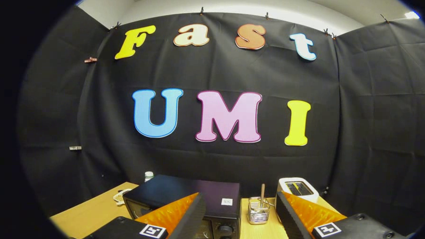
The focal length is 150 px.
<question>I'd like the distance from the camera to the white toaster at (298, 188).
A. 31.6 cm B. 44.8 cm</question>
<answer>B.</answer>
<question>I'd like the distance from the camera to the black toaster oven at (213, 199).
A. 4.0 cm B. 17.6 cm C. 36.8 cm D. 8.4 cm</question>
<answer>C.</answer>
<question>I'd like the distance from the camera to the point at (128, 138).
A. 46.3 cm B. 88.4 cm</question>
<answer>B.</answer>
